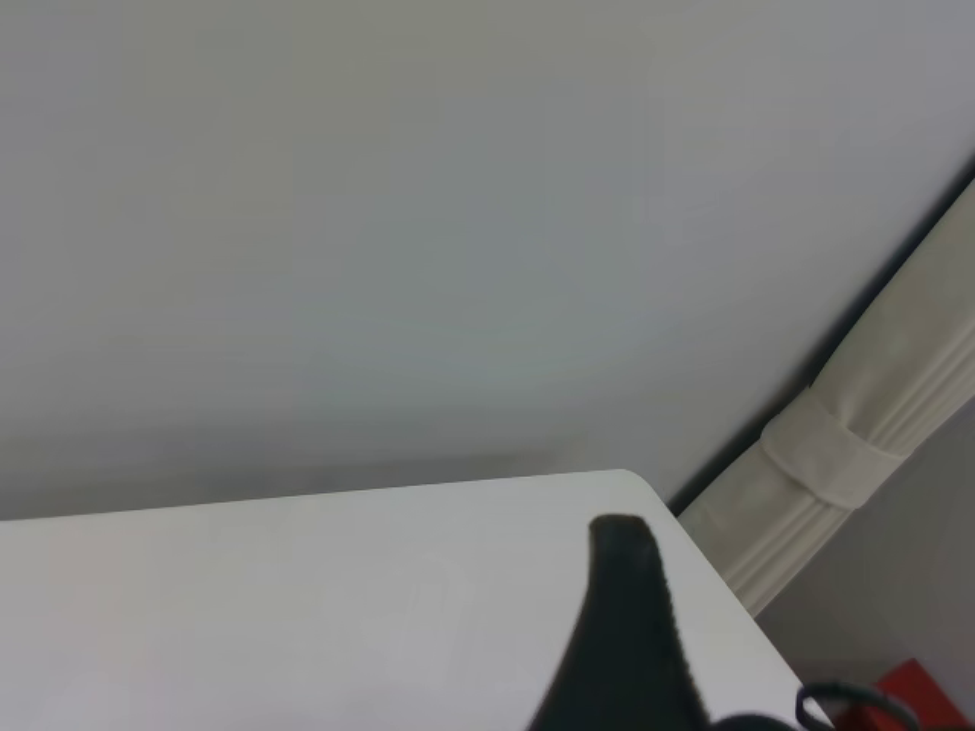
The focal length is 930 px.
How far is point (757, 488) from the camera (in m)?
1.294
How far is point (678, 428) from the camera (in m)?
1.136
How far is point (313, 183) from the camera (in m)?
0.582
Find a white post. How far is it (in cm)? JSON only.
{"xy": [852, 442], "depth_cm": 117.6}
